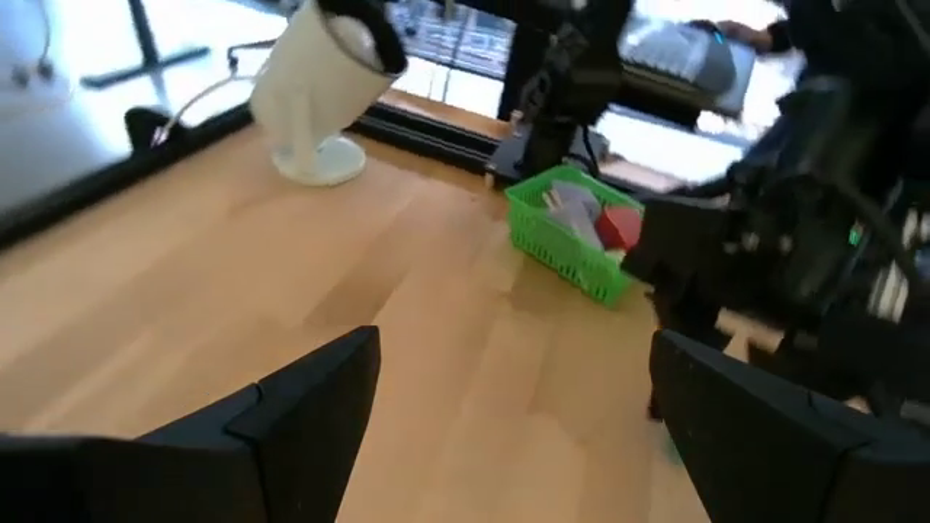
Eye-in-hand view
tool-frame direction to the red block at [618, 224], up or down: down
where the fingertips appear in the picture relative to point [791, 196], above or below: below
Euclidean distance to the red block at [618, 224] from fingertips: 37.7 cm
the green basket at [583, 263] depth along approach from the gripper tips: 31.8 cm
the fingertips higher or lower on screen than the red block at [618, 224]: lower
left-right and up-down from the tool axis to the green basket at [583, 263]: right: 9.5 cm, down: 9.2 cm
